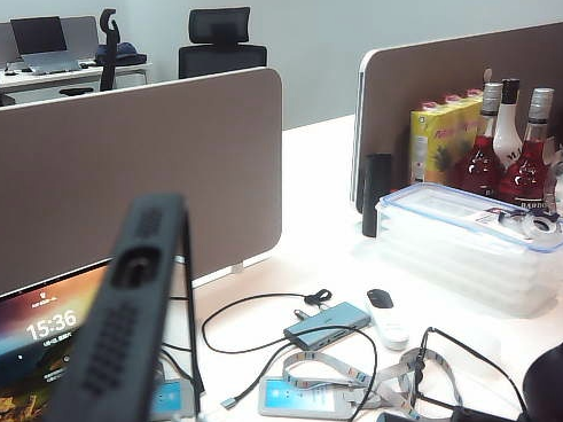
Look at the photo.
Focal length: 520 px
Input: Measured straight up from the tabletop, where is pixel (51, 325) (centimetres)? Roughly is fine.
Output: It's 14 centimeters up.
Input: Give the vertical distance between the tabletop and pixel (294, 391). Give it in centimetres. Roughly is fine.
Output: It's 0 centimeters up.
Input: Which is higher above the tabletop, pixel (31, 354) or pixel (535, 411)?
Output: Pixel (535, 411) is higher.
